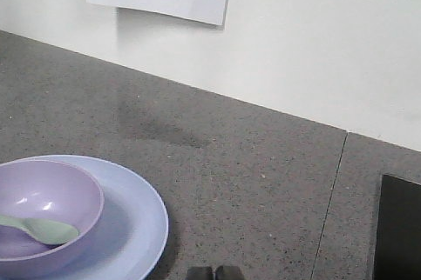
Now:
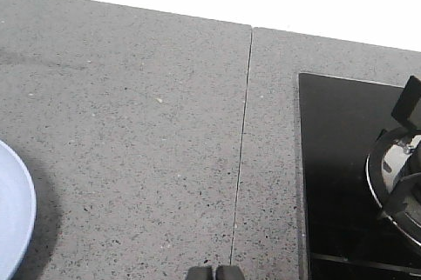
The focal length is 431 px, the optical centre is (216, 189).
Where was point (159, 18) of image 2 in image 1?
[271, 115]
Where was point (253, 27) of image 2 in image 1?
[348, 132]
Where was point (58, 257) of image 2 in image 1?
[174, 275]
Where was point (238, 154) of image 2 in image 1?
[321, 228]
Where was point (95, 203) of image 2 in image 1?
[204, 242]
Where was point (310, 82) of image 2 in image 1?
[392, 183]
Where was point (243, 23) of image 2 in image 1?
[339, 128]
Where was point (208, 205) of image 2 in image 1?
[291, 262]
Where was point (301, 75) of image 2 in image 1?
[384, 176]
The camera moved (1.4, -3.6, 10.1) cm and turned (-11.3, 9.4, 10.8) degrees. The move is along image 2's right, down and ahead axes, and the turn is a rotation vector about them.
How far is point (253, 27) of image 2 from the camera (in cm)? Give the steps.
In image 1: (348, 132)
Lens distortion: small
Corrected for the turn = (348, 132) rotated by (11.3, -9.4, -10.8) degrees = (257, 28)
Shift in x = 257 - 253 = 4 px, too small to triangulate
Depth ≈ 58.4 cm
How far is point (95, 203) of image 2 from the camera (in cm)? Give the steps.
In image 1: (204, 242)
Lens distortion: small
Corrected for the turn = (204, 242) rotated by (11.3, -9.4, -10.8) degrees = (135, 165)
Shift in x = 135 - 95 = 40 px
Pixels from centre = 135 - 216 = -81 px
Depth = (focal length · move right - pixels from centre · move ahead) / shift = (431 · 1.4 - (-81) · 10.1) / 40 = (603.4 - (-818.1)) / 40 = 1421.5 / 40 = 35.5 cm
